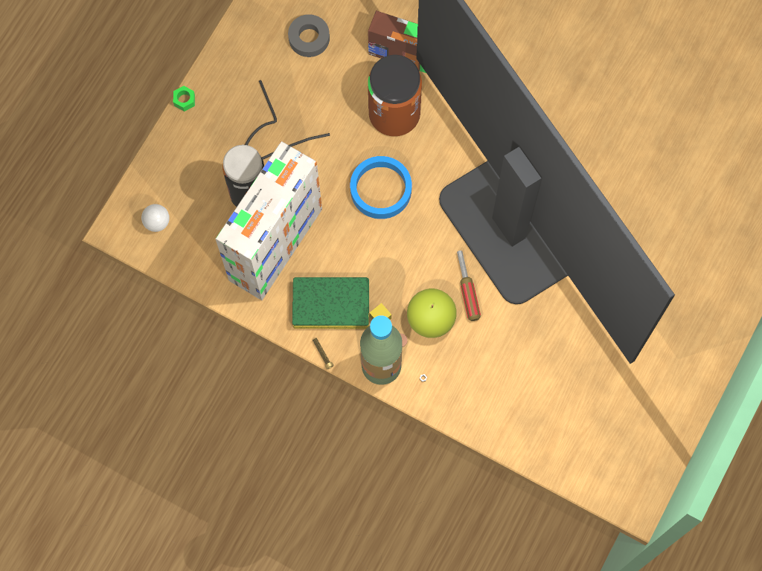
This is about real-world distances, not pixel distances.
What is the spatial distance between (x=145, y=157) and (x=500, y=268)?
57.9 cm

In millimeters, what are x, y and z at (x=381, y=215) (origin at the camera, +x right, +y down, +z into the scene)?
(1, -108, 2539)

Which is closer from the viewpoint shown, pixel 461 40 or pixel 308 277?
pixel 461 40

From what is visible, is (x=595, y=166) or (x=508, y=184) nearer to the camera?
(x=508, y=184)

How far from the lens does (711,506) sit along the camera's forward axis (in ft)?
10.421

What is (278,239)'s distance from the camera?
2.403 metres

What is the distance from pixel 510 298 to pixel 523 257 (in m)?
0.068

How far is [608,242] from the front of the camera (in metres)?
2.168

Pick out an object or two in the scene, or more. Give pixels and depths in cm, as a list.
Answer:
- nut (182, 92): 260.6 cm

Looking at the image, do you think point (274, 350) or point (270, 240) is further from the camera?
point (274, 350)

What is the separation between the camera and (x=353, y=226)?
8.376 ft

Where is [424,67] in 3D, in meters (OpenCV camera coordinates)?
(0.066, -0.332, 2.520)

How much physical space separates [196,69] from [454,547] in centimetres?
108.4

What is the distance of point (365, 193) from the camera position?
2568mm

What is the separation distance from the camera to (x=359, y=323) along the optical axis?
248.4 centimetres

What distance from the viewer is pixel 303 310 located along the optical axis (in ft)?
8.169

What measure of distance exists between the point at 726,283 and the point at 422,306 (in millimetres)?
473

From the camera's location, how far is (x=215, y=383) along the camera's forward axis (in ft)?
10.653
